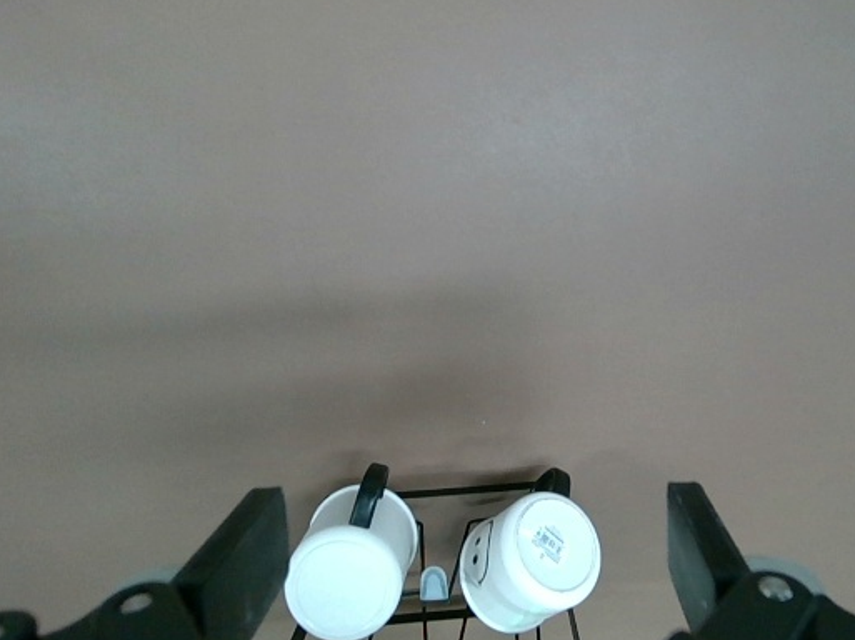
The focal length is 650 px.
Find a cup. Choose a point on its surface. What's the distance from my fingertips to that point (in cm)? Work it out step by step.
Where the fingertips would meet: at (478, 495), depth: about 16.4 cm
Cup: at (352, 559), depth: about 46.3 cm
Ahead = object depth - fingertip depth = 46.3 - 16.4 = 29.9 cm
Right of the fingertips: about -11.1 cm
Down from the fingertips: about 15.6 cm
Distance = sqrt(ahead^2 + right^2 + down^2) = sqrt(29.9^2 + (-11.1)^2 + 15.6^2) = 35.5 cm
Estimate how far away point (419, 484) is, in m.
0.62
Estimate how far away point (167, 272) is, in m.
0.59
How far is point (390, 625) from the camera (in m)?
0.62
